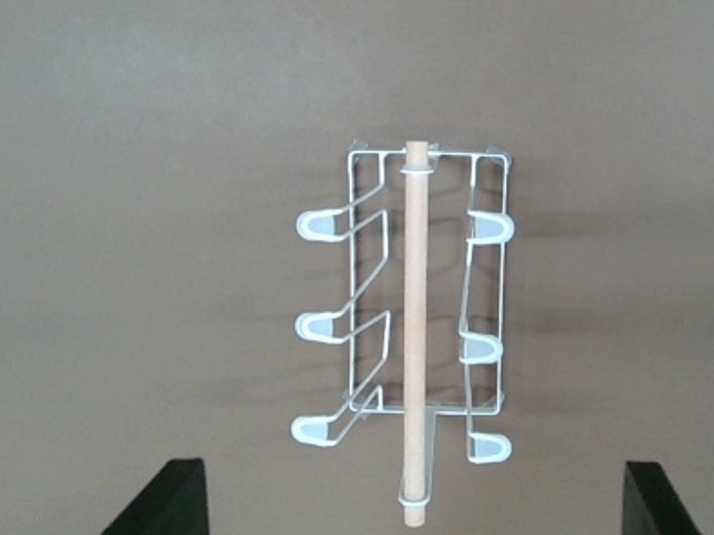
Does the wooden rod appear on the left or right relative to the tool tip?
left
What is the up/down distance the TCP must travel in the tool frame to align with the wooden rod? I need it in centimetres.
up by 9.2
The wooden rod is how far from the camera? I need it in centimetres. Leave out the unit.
42.3
